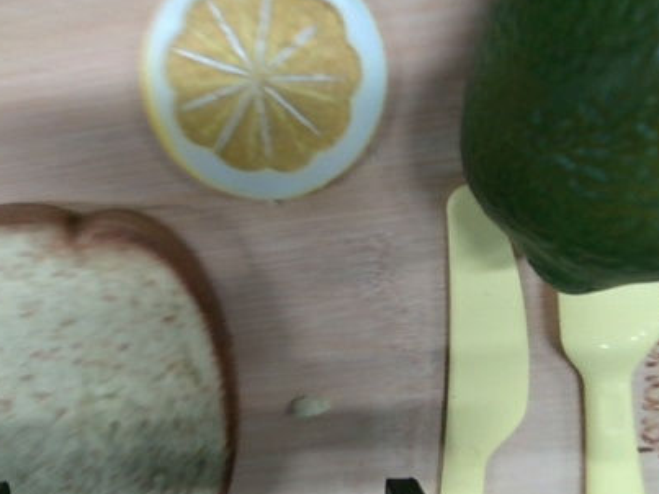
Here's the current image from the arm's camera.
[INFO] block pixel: Not found
